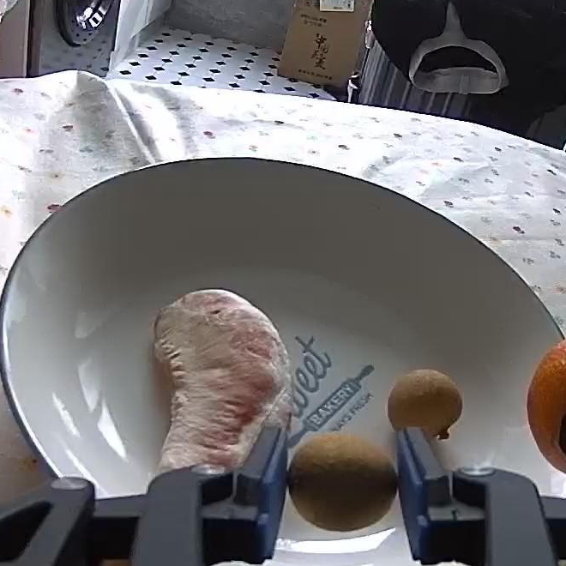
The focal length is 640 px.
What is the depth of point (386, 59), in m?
1.189
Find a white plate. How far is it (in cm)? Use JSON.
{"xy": [376, 288], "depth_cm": 28.0}
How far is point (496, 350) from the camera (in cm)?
25.7
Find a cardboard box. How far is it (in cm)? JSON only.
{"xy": [322, 45], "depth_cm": 231.4}
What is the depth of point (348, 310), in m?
0.273
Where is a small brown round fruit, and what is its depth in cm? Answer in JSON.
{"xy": [423, 400], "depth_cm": 22.0}
